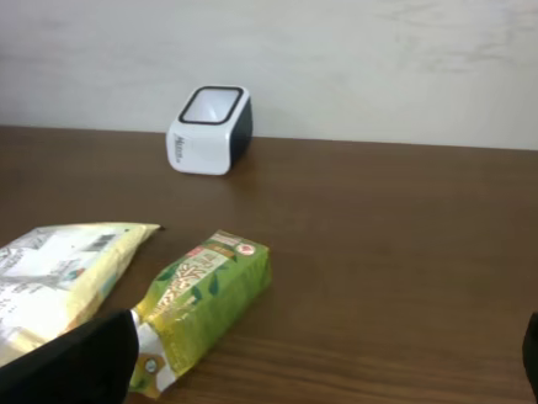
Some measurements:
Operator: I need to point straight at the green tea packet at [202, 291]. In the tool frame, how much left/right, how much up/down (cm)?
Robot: left: 9.0cm, down: 11.5cm
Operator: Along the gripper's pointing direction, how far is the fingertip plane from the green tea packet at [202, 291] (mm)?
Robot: around 151mm
